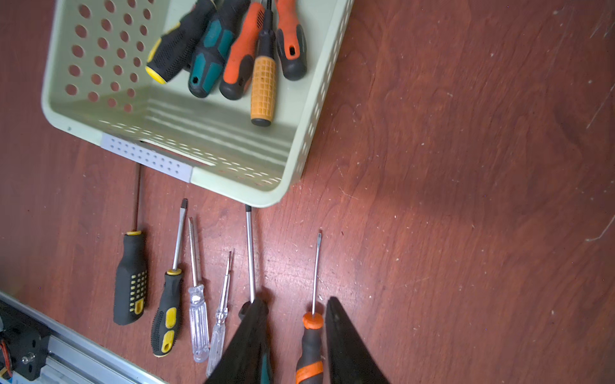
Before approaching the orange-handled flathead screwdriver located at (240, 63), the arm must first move 2.2 inches left and 3.8 inches up.
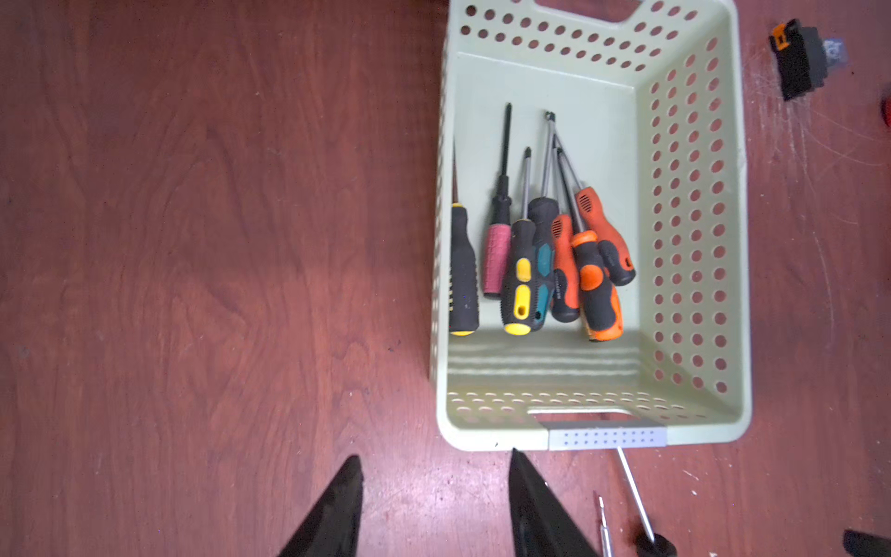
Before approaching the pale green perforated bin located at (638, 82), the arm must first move 7.5 inches right and 4.5 inches up.
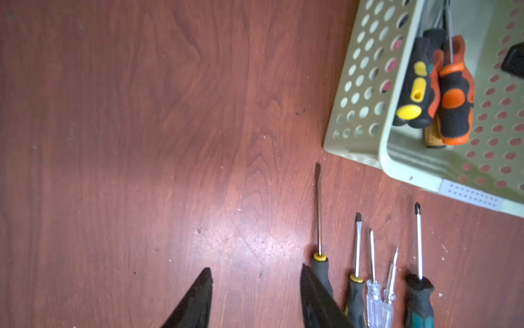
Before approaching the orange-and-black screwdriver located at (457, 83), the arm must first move 8.3 inches right and 2.9 inches up.
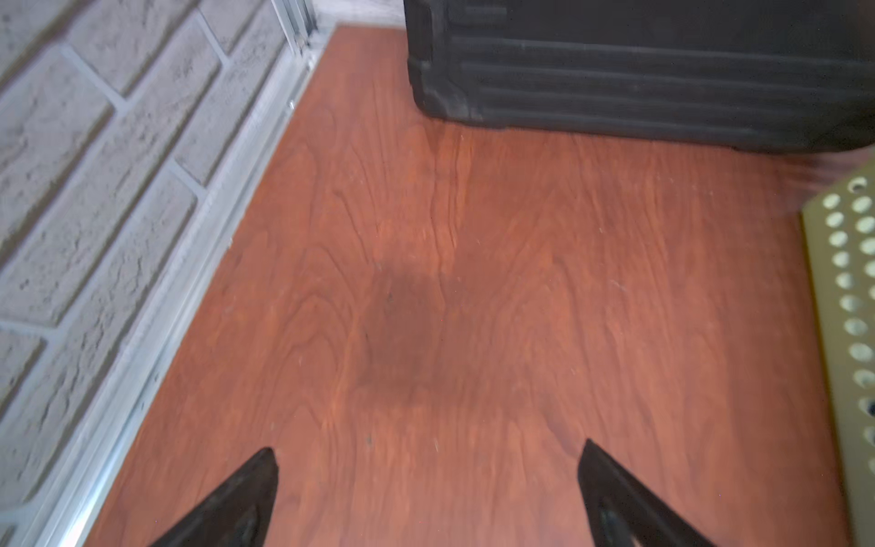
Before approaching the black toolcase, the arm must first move 8.5 inches right and 4.3 inches up.
